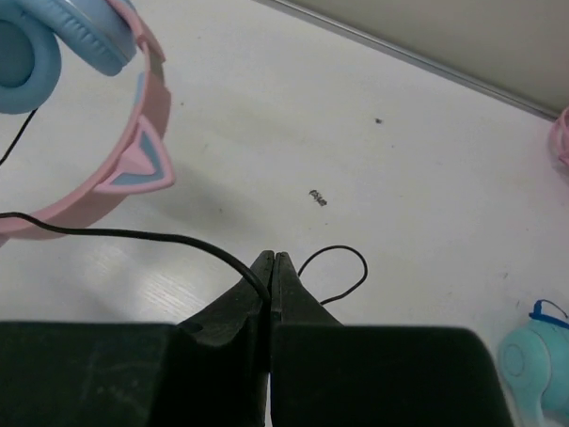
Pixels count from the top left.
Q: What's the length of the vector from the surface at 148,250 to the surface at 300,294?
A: 15.6 inches
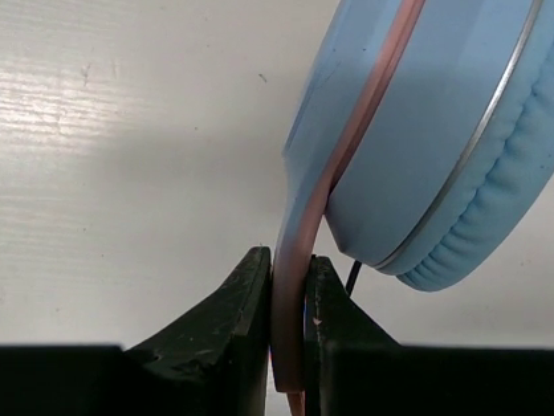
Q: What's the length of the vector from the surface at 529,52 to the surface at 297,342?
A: 3.1 inches
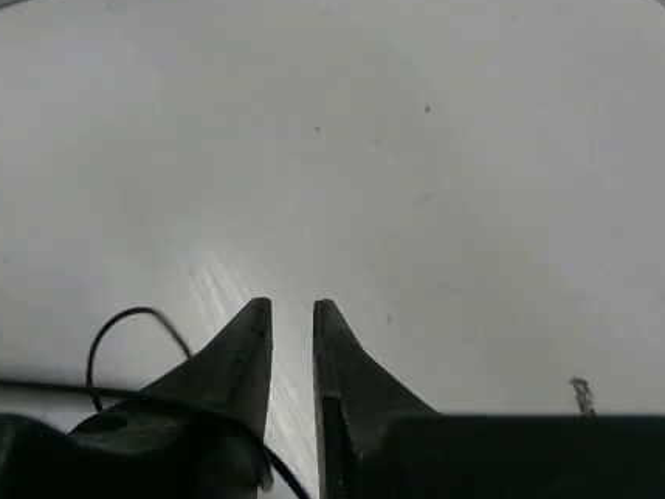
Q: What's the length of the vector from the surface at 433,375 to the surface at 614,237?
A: 6.8 inches
